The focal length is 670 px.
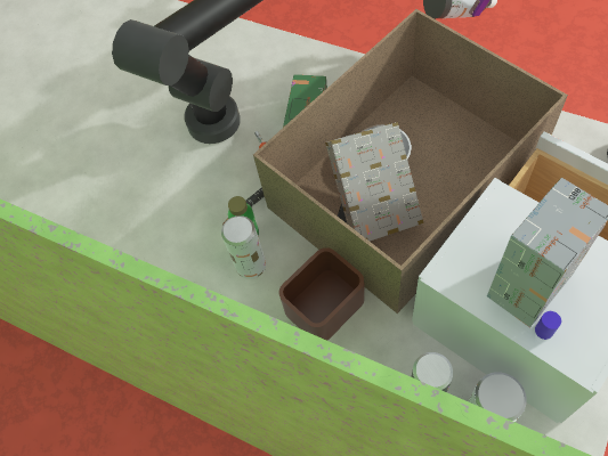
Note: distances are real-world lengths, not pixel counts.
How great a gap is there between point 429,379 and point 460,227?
0.215 meters

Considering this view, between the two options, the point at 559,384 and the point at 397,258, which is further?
the point at 397,258

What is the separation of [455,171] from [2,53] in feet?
3.284

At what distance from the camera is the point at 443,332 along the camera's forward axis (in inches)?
39.68

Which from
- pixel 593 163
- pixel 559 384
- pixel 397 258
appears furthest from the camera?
pixel 397 258

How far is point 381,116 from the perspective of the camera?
4.140ft

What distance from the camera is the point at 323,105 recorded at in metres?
1.108

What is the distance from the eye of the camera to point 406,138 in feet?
3.887

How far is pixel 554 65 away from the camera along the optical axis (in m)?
2.133

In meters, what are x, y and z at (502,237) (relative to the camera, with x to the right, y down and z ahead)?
(0.276, 0.013, 0.932)

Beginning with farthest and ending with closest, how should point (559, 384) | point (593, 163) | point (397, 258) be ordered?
point (397, 258), point (593, 163), point (559, 384)

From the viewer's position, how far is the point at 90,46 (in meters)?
1.422

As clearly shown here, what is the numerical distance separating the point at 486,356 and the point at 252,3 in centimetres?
66.6

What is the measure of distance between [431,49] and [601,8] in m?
1.341

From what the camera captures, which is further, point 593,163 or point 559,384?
point 593,163

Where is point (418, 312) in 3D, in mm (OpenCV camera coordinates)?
(173, 129, 1016)

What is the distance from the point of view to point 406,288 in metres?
1.022

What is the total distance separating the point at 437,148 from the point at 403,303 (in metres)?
0.316

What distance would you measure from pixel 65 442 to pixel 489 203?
1.295 meters

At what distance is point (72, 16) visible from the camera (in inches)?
57.87

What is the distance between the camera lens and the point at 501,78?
1.119 m

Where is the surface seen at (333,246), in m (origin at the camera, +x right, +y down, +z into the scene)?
(0.048, 0.030, 1.076)
